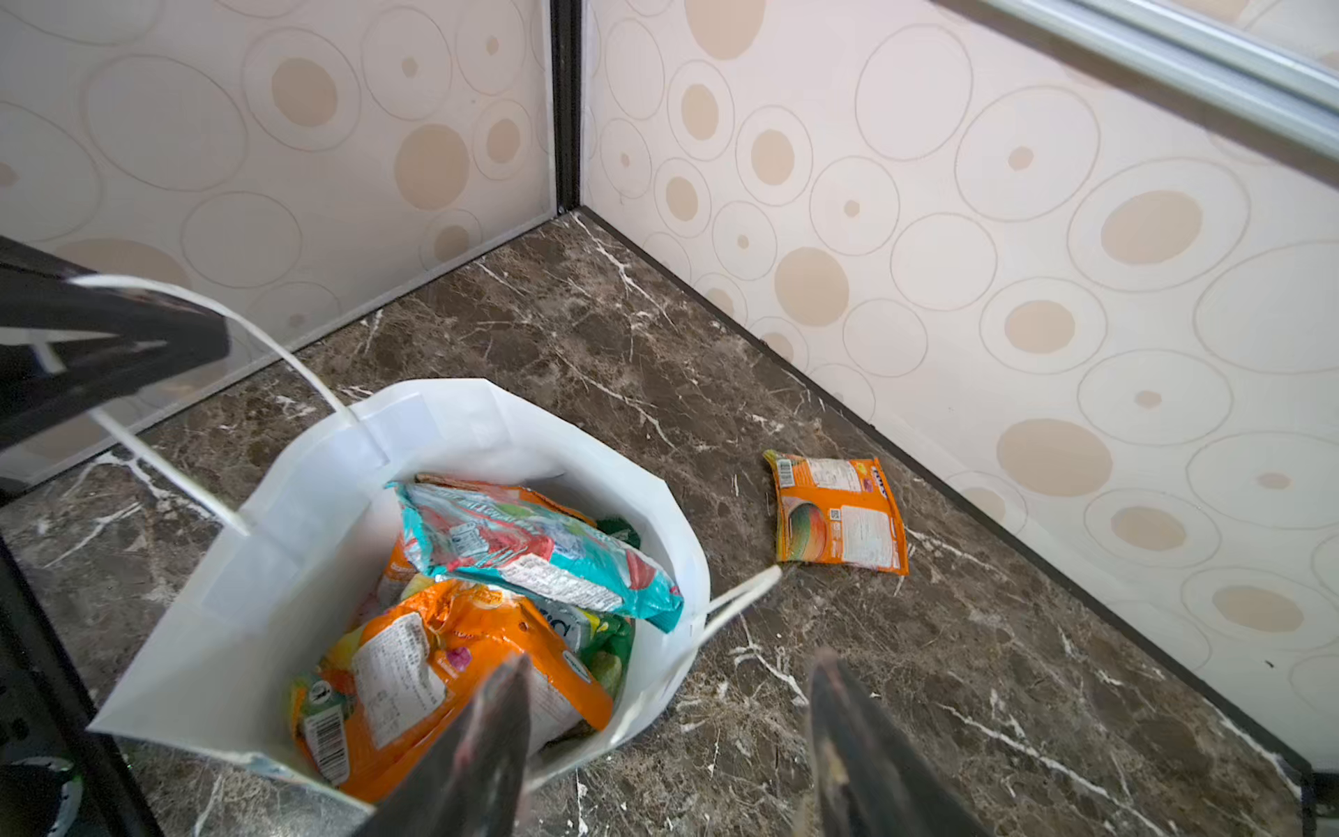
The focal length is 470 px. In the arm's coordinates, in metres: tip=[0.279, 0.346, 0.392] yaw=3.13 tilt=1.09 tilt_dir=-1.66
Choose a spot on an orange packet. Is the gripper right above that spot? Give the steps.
Orange packet: at (448, 653)
Where the gripper would land: (596, 750)
Offset right in the picture ≈ -0.085 m
Offset up in the picture ≈ 0.033 m
Picture right, in the arm's axes = (cos(yaw), sin(yaw)) = (cos(3.13), sin(3.13)) = (-1.000, 0.012)
Picture up, in the arm's axes = (-sin(yaw), cos(yaw)) = (-0.012, -1.000)
Move = offset right × picture right + offset up × picture up = -0.085 × (-1.000, 0.012) + 0.033 × (-0.012, -1.000) = (0.085, -0.034) m
New position = tip + move = (0.279, 0.346) + (0.085, -0.034) = (0.364, 0.312) m
Distance to move = √(0.085² + (-0.034)²) = 0.092 m
Lined up (within 0.02 m)? 0.092 ≥ 0.02, so no
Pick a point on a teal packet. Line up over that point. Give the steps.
Teal packet: at (528, 552)
Where the gripper would land: (596, 750)
Offset right in the picture ≈ -0.048 m
Offset up in the picture ≈ 0.070 m
Picture right, in the arm's axes = (cos(yaw), sin(yaw)) = (cos(3.13), sin(3.13)) = (-1.000, 0.012)
Picture up, in the arm's axes = (-sin(yaw), cos(yaw)) = (-0.012, -1.000)
Move = offset right × picture right + offset up × picture up = -0.048 × (-1.000, 0.012) + 0.070 × (-0.012, -1.000) = (0.047, -0.071) m
New position = tip + move = (0.279, 0.346) + (0.047, -0.071) = (0.326, 0.275) m
Distance to move = √(0.047² + (-0.071)²) = 0.085 m
Lined up before the move (within 0.02 m)? 0.085 ≥ 0.02, so no
